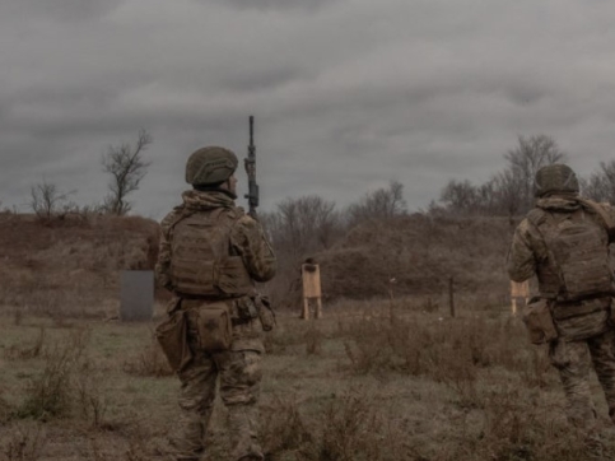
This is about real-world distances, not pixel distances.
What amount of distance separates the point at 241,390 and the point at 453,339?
22.7ft

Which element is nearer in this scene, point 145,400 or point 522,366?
point 145,400

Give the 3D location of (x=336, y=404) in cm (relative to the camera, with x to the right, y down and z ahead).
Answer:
(28, 169, 777)

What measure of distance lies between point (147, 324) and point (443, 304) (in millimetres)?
9489

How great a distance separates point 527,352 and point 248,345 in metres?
7.39

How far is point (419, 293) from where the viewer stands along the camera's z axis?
1386 inches

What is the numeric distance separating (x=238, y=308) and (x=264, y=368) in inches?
230

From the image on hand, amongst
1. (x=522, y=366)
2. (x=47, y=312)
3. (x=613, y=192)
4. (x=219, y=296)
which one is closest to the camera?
(x=219, y=296)

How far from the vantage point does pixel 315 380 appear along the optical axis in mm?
9551

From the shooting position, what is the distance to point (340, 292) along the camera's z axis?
34.7 metres

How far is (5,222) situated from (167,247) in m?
35.7

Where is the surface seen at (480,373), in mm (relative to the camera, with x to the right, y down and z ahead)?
(2018, 1689, 9628)

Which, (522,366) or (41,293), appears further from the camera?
(41,293)

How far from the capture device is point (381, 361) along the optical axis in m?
10.2

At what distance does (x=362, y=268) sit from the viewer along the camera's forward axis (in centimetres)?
3595

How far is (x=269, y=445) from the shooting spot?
5487mm

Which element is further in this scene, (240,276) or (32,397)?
(32,397)

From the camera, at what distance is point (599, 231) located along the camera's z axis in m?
5.60

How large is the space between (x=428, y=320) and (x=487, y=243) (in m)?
25.2

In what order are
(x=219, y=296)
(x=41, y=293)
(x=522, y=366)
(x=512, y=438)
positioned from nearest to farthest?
(x=219, y=296)
(x=512, y=438)
(x=522, y=366)
(x=41, y=293)

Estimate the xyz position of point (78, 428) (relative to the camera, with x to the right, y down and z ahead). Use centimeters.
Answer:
(-197, 170, 666)

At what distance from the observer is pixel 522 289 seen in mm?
24734

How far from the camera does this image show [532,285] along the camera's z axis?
3100cm
